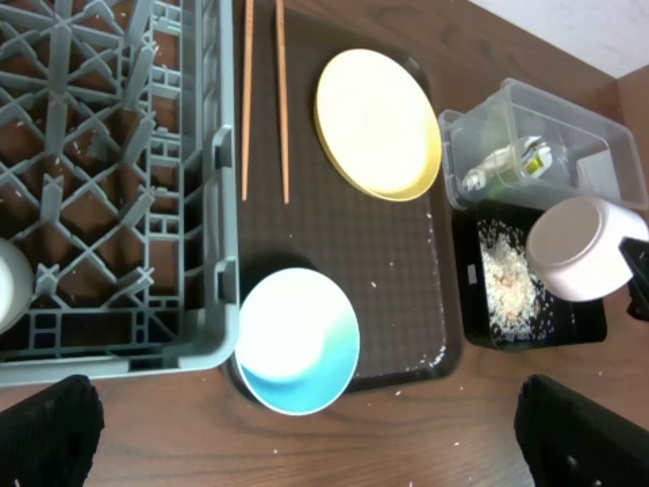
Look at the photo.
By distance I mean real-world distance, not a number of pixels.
straight-line distance point (582, 180) to point (571, 60) = 27.3 cm
which nearer point (110, 145) or point (572, 361) = point (110, 145)
measured depth of point (582, 180) = 75.2 cm
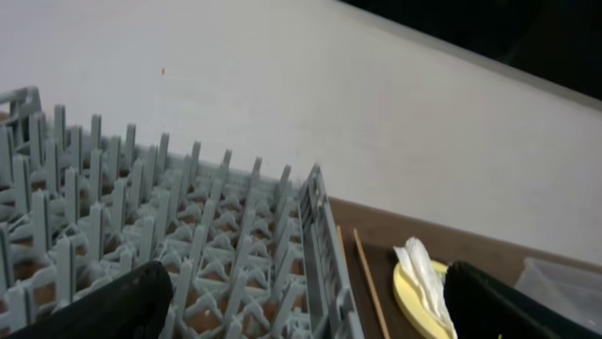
straight-line distance point (513, 102) to point (237, 122) = 56.7 cm
which nearer point (406, 292) or point (336, 195) = point (406, 292)
measured depth of point (513, 102) = 62.6 cm
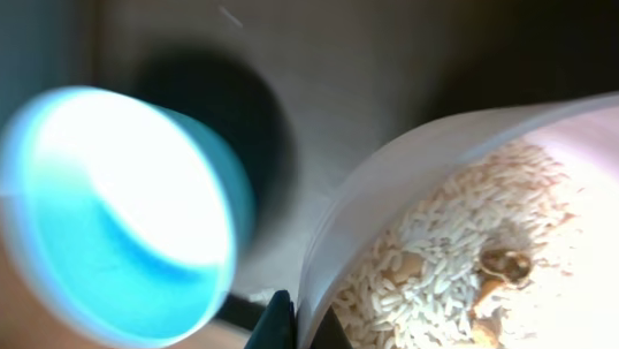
straight-line distance point (284, 188) to point (15, 73) = 14.3 cm
which nearer point (380, 127) or point (98, 177) = point (380, 127)
measured depth of point (15, 73) = 17.6 cm
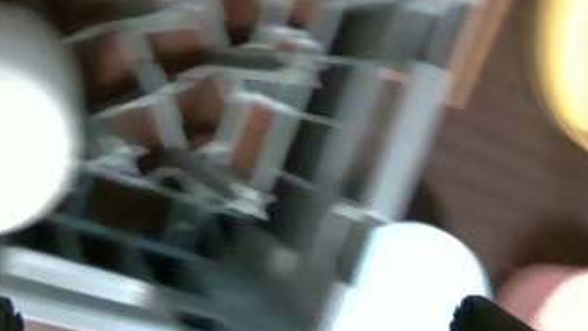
straight-line distance point (289, 141) to point (539, 276) = 22.1 cm
which nearer point (283, 10) or point (539, 276) = point (283, 10)
measured depth of point (413, 54) = 25.6 cm
